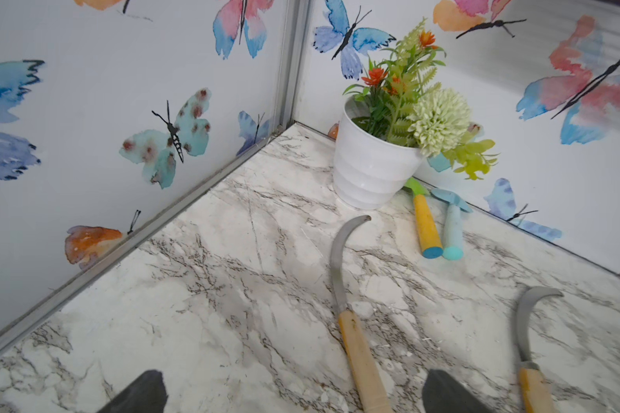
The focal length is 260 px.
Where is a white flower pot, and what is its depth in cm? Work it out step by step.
Location: (373, 166)
Opposite edges: (336, 140), (399, 189)
Apparent size = √((399 − 336)² + (189 − 140)²) = 80 px
Real size ≈ 10.5 cm
Distance = focal length × real size / apparent size = 260 × 10.5 / 80 = 34.1 cm
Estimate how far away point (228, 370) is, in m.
0.239
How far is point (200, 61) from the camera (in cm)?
34.4
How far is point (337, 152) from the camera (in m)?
0.367
